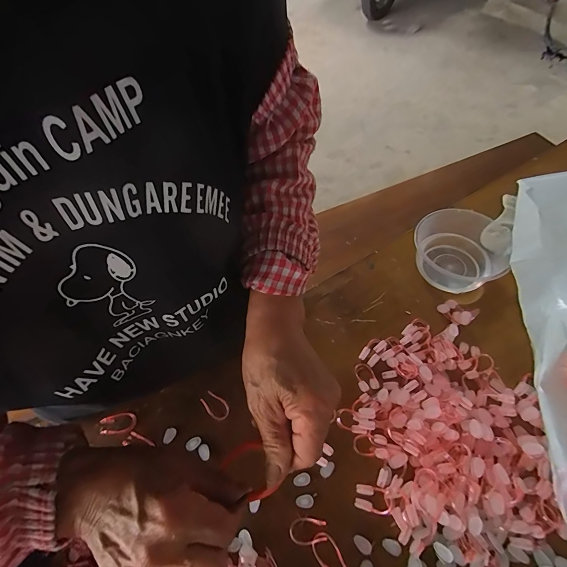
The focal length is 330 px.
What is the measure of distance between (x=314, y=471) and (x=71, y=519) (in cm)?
22.0

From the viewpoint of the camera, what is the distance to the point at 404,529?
30.1 cm

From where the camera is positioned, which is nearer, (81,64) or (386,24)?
(81,64)

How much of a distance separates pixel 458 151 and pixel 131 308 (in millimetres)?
1675

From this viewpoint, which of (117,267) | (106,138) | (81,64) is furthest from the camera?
(81,64)

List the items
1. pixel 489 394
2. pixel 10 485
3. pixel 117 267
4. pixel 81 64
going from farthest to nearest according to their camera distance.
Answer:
pixel 489 394, pixel 81 64, pixel 10 485, pixel 117 267

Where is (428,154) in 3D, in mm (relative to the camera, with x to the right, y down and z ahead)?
(677, -603, 1522)

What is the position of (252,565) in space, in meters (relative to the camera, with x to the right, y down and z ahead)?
(-0.028, 0.258, 0.298)

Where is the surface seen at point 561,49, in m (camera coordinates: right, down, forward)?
(1.513, -1.272, 1.777)

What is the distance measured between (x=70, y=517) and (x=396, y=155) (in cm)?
169.4

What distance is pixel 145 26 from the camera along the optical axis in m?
0.23

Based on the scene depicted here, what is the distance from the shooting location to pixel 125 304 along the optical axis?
0.20 m

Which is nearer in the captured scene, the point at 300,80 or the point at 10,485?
the point at 10,485

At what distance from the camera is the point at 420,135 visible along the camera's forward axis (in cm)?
160.8

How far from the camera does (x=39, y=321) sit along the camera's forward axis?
17.1 cm

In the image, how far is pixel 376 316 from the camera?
428 mm

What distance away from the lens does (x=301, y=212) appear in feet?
0.97

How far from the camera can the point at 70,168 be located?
0.14m

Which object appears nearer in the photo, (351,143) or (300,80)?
(300,80)

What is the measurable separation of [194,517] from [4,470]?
0.12 meters

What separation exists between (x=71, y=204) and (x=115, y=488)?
184 mm

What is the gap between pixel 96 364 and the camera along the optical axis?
0.22 m

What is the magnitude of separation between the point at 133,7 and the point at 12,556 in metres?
0.38
